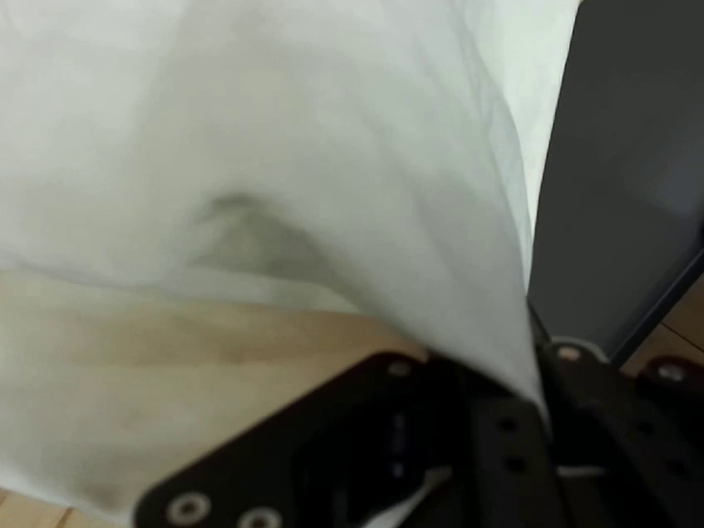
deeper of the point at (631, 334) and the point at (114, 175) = the point at (631, 334)
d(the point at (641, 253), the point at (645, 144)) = 0.40m
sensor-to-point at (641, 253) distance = 1.94m
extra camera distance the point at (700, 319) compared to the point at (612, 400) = 1.90m
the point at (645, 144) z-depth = 1.71m
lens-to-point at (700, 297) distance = 2.04m
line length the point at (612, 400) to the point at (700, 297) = 2.25m
